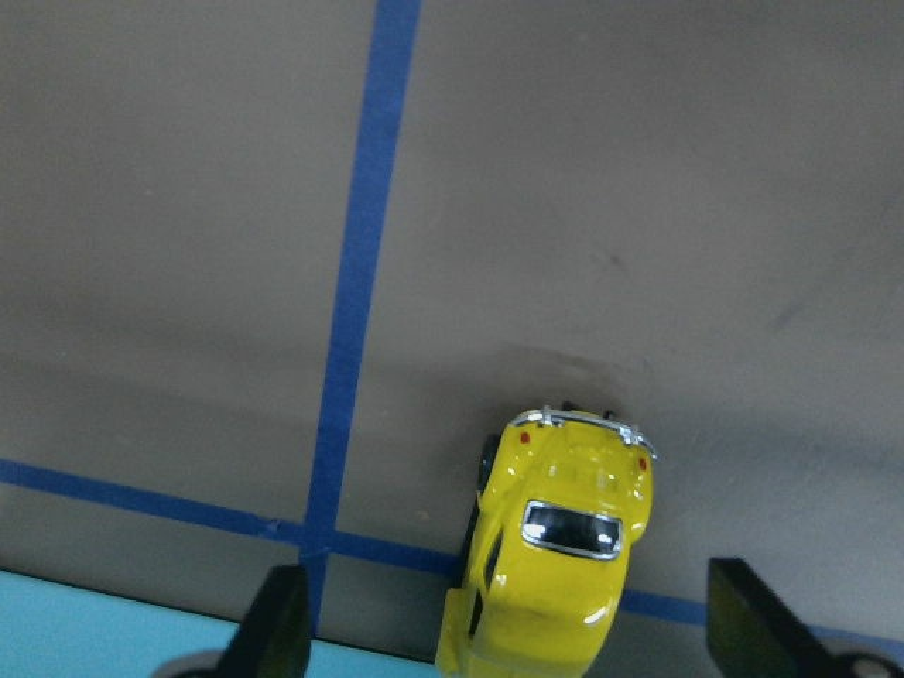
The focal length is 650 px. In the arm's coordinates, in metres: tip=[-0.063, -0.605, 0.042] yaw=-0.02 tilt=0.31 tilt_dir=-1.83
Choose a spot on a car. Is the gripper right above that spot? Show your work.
Car: at (560, 516)
Spot straight below the gripper: (504, 564)
Offset right in the picture ≈ 0.014 m
Offset up in the picture ≈ 0.011 m
Picture right, in the arm's axes = (cos(yaw), sin(yaw)) = (cos(-0.02), sin(-0.02)) = (1.000, -0.020)
Picture up, in the arm's axes = (-sin(yaw), cos(yaw)) = (0.020, 1.000)
Move = offset right × picture right + offset up × picture up = 0.014 × (1.000, -0.020) + 0.011 × (0.020, 1.000) = (0.014, 0.011) m
Target = tip + move = (-0.063, -0.605) + (0.014, 0.011) = (-0.049, -0.594) m
Distance to move = √(0.014² + 0.011²) = 0.018 m
Lined up (within 0.02 m)? 0.018 < 0.02, so yes
